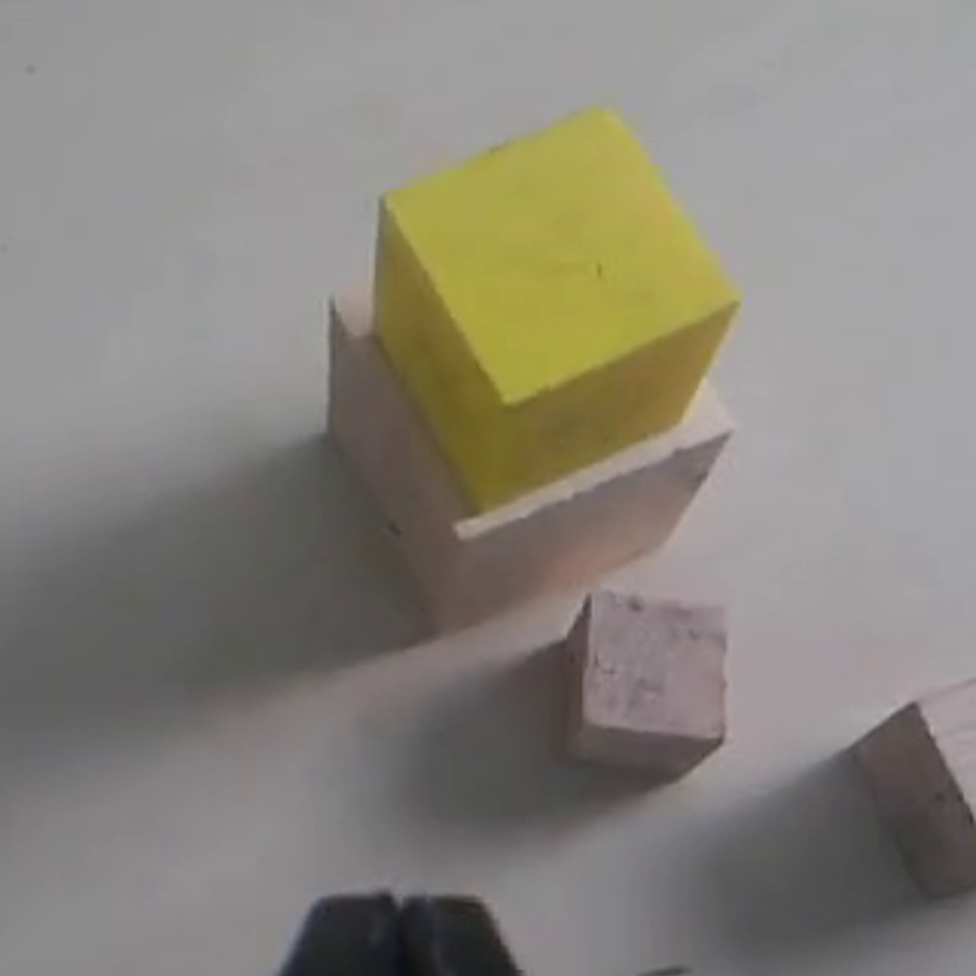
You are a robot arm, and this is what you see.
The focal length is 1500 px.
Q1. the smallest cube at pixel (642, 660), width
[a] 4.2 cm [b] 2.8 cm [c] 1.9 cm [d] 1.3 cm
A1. [a] 4.2 cm

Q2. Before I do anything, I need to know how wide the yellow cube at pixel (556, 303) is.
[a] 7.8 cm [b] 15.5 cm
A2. [a] 7.8 cm

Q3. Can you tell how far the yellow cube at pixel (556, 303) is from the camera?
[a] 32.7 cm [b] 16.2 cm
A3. [a] 32.7 cm

